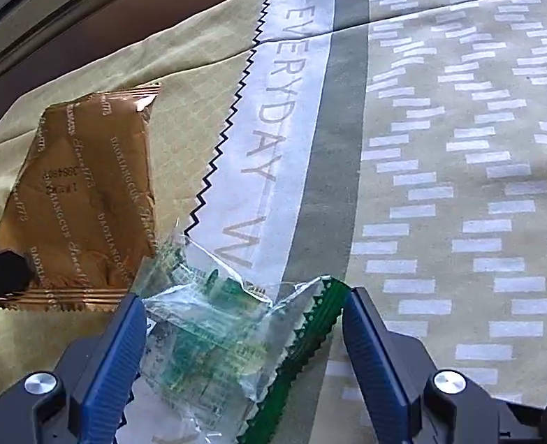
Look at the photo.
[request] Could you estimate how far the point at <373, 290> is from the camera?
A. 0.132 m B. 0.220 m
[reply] A
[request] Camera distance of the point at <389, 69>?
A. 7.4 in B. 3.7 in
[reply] A
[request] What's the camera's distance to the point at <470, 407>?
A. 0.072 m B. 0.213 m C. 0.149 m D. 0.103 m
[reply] A
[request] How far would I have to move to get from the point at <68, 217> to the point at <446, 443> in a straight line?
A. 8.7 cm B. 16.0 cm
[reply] B
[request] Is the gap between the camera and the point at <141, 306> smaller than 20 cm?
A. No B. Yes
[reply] B
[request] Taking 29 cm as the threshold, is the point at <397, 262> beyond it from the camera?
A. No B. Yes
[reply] A
